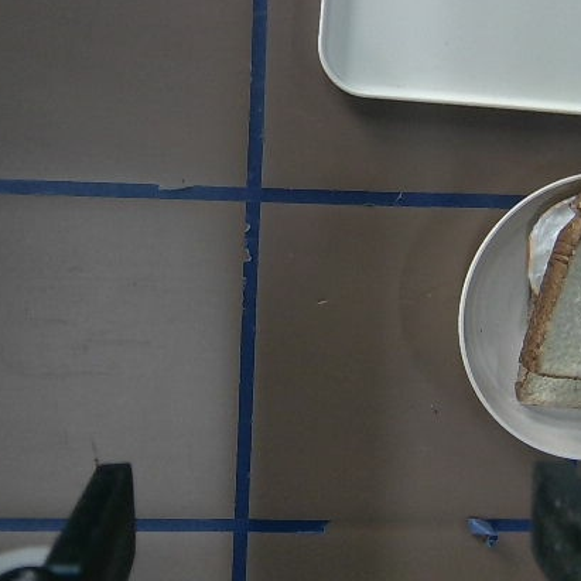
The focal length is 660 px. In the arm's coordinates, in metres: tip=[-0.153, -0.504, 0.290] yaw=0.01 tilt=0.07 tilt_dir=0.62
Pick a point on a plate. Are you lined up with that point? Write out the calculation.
Plate: pixel (494, 294)
Spot straight below the gripper: (272, 298)
Offset right in the picture: about 0.155 m
Offset up in the picture: about -0.003 m
Picture right, in the arm's axes = (cos(yaw), sin(yaw)) = (cos(0.01), sin(0.01)) = (1.000, 0.010)
Picture up, in the arm's axes = (-sin(yaw), cos(yaw)) = (-0.010, 1.000)
Move = offset right * picture right + offset up * picture up = 0.155 * (1.000, 0.010) + (-0.003) * (-0.010, 1.000) = (0.155, -0.001) m
Target = tip + move = (-0.153, -0.504) + (0.155, -0.001) = (0.002, -0.505) m
Distance to move = sqrt(0.155^2 + (-0.001)^2) = 0.155 m
Lined up (within 0.02 m)? 0.155 >= 0.02, so no
